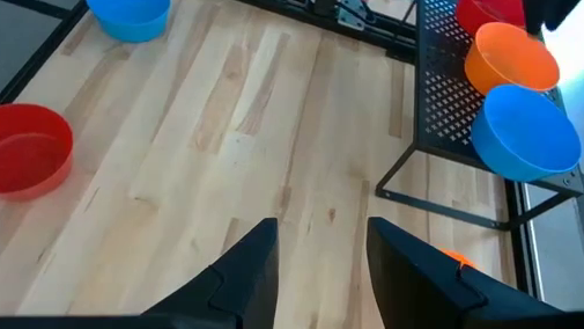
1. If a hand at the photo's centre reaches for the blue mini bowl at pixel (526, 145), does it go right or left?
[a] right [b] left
a
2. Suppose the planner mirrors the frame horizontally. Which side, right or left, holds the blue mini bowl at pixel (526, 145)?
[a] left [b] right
a
